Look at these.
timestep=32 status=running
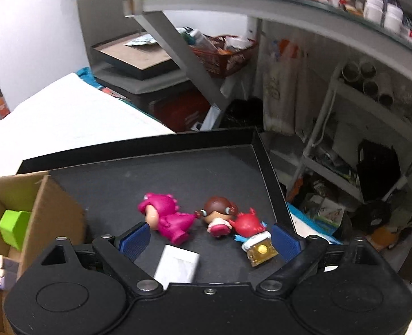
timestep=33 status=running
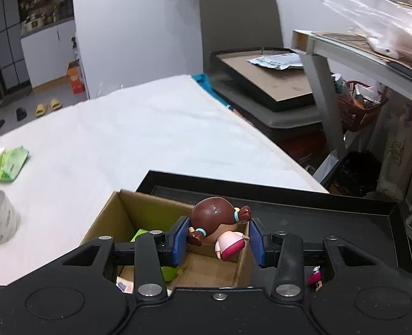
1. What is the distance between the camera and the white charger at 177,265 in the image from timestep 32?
0.185 m
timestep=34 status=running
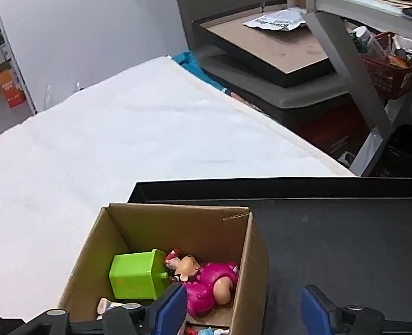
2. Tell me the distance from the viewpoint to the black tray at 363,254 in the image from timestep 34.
0.342 m
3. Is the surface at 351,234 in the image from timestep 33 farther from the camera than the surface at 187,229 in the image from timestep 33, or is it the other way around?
the surface at 351,234 in the image from timestep 33
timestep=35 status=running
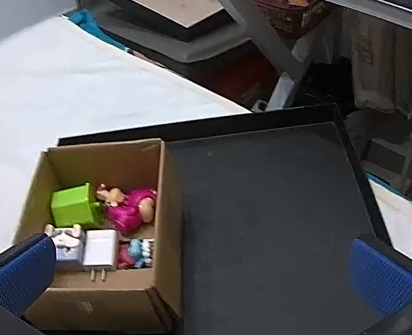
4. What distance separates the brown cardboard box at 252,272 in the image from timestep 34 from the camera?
0.268 m
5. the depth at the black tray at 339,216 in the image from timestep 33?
0.311 m
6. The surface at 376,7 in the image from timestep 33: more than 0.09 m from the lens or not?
yes
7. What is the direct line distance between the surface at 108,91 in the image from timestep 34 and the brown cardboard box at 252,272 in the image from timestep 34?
0.639 m
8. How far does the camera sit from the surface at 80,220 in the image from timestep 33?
0.332 m
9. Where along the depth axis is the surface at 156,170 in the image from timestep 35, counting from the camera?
0.545 m
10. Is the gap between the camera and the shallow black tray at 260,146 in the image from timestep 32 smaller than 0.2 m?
no
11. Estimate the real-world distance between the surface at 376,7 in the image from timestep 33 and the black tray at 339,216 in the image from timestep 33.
0.332 m
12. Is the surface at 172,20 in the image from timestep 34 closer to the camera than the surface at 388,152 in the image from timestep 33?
no
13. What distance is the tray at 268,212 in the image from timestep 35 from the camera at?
0.552 m
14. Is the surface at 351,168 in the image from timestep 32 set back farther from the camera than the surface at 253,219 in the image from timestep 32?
yes
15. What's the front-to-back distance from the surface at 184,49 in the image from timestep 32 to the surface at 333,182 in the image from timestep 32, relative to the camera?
0.103 m
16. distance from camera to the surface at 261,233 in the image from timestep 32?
0.198 m
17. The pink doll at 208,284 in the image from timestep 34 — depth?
0.313 m
